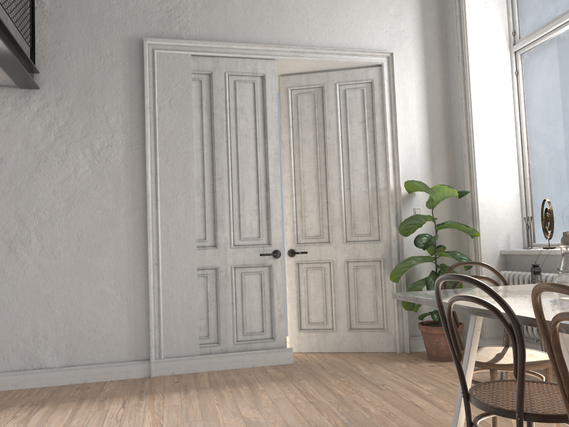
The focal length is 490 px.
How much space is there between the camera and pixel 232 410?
10.5 feet

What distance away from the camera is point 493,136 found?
15.4ft

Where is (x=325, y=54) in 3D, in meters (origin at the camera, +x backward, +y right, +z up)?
(-4.74, 0.40, 1.57)

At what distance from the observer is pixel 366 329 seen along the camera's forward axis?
4.78m

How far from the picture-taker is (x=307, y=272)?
493cm

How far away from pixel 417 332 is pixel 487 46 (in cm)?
283

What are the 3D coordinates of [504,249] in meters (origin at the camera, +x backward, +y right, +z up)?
(-4.56, 2.04, -0.30)

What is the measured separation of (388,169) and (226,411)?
2745 mm

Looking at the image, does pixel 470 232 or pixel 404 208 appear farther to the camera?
pixel 404 208

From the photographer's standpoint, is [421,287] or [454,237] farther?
[454,237]

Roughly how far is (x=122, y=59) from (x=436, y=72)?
9.99 feet

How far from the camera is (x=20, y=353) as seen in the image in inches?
156

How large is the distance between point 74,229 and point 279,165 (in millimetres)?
1865

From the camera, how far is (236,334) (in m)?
4.41

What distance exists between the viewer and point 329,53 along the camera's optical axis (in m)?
4.74

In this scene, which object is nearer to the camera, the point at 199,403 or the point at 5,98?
the point at 199,403

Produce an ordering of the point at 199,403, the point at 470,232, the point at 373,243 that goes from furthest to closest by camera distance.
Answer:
the point at 373,243
the point at 470,232
the point at 199,403

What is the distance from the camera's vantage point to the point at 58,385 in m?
3.99

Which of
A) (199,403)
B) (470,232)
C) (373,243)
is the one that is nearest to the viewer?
(199,403)

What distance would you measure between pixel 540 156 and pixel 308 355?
2838mm

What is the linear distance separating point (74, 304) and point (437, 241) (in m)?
3.39

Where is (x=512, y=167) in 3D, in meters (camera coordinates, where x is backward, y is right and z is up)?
(-4.71, 2.18, 0.48)

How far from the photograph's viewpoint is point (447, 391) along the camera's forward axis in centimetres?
343
